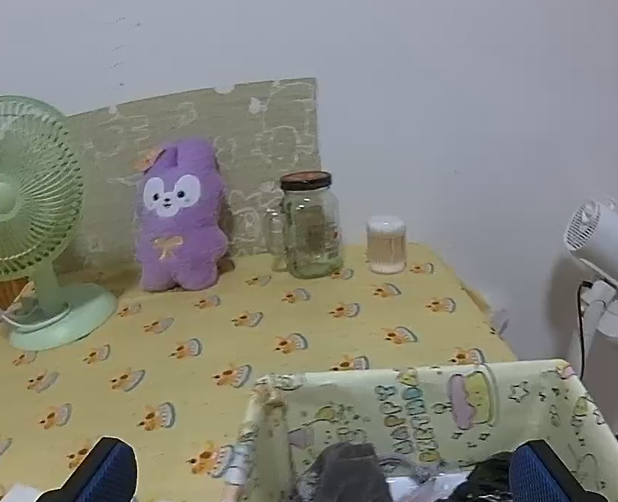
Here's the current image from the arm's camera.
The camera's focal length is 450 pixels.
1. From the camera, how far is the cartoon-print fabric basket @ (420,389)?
0.256 m
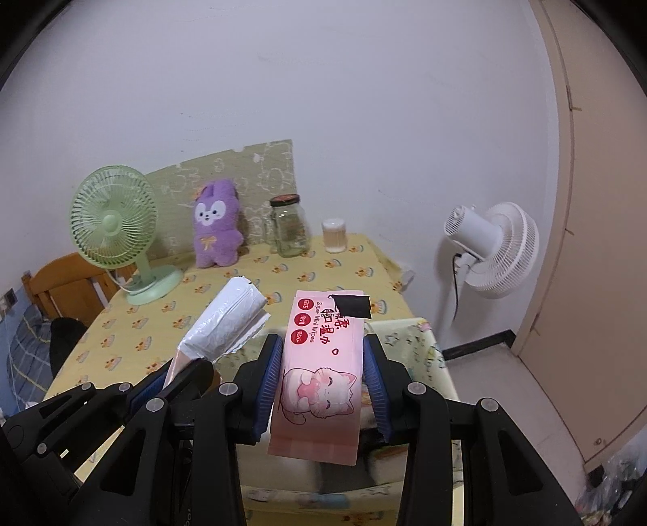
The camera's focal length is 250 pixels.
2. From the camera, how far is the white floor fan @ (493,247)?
0.556 m
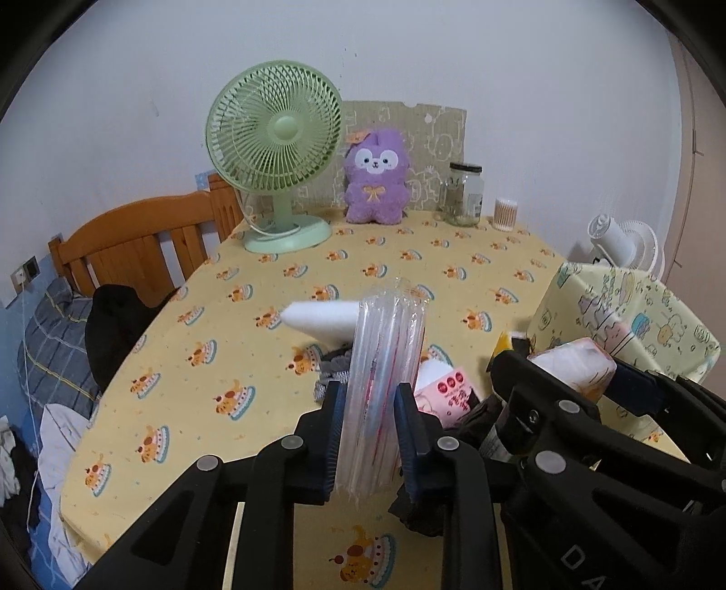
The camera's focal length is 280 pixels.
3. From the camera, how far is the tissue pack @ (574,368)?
0.094 m
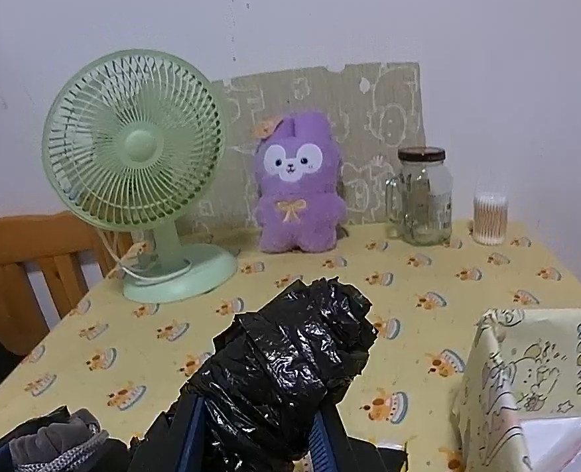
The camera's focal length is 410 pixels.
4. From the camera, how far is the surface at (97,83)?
0.400 m
